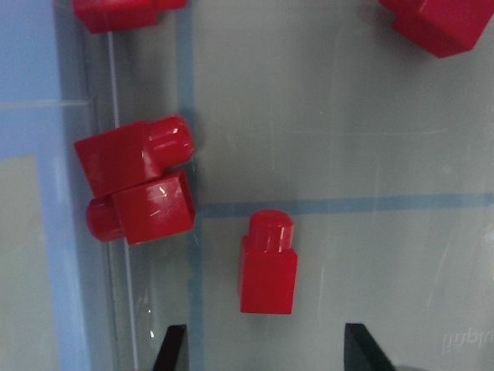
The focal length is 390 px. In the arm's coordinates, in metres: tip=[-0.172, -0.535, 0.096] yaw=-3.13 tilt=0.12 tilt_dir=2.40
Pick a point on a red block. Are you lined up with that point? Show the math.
Red block: at (269, 258)
Spot straight below the gripper: (247, 282)
Gap right in the picture ≈ 0.013 m
Gap up in the picture ≈ 0.014 m
Picture right, in the arm's axes = (cos(yaw), sin(yaw)) = (cos(-3.13), sin(-3.13)) = (-1.000, -0.012)
Picture up, in the arm's axes = (-sin(yaw), cos(yaw)) = (0.012, -1.000)
Move = gap right · picture right + gap up · picture up = 0.013 · (-1.000, -0.012) + 0.014 · (0.012, -1.000) = (-0.013, -0.014) m
Target = tip + move = (-0.172, -0.535) + (-0.013, -0.014) = (-0.185, -0.549) m
Distance to move = √((-0.013)² + (-0.014)²) = 0.019 m
Lined up (within 0.02 m)? 0.019 < 0.02, so yes
